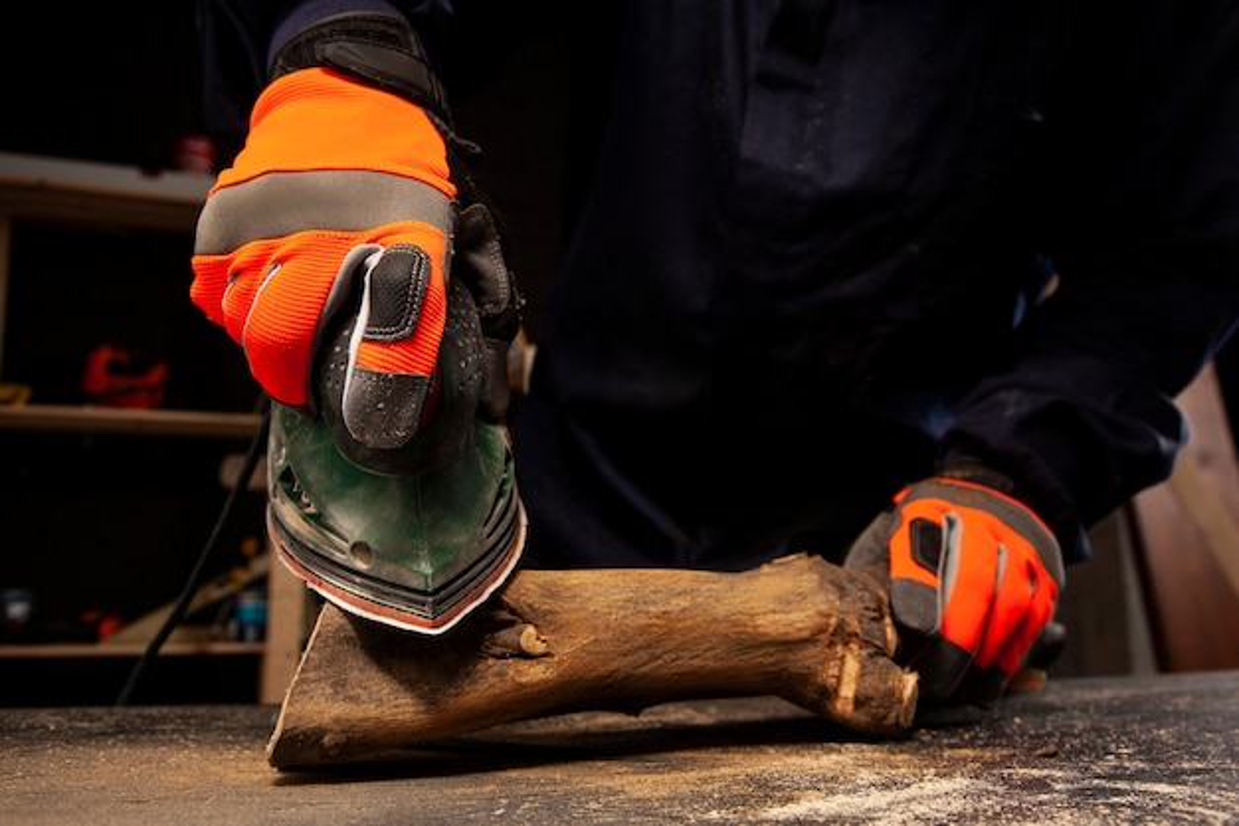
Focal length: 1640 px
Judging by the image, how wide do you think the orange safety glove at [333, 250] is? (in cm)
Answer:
11.5 centimeters.
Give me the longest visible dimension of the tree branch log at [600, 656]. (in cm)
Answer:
30.1 centimeters.
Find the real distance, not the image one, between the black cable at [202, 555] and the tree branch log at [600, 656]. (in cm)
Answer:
34.1 centimeters.
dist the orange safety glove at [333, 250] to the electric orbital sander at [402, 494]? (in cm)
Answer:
11.3 centimeters.
